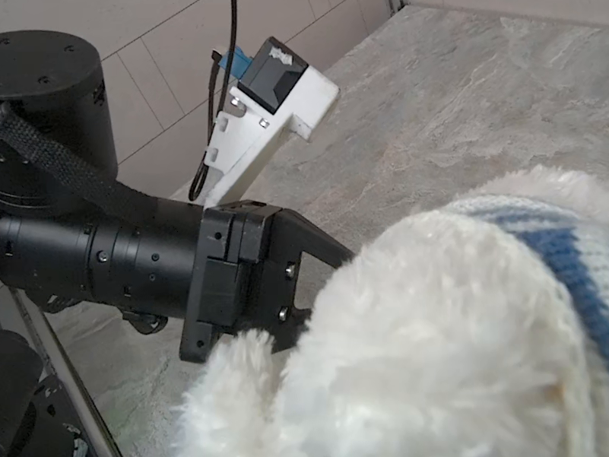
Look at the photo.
Point (514, 32) is at a depth of 26.9 inches.
The depth of point (179, 1) minus the depth of point (82, 206) comes out to 17.7 inches.
When point (511, 236) and point (363, 153) are compared by distance to the camera, the closer is point (511, 236).
The image puts point (455, 156) at a depth of 22.2 inches.
Along the camera's viewing axis, point (255, 250) is 9.2 inches out.
In the real scene, point (514, 32) and point (255, 250) are separated by 24.2 inches, point to point.
As the crow flies, point (363, 153) to point (179, 1) is 13.0 inches.
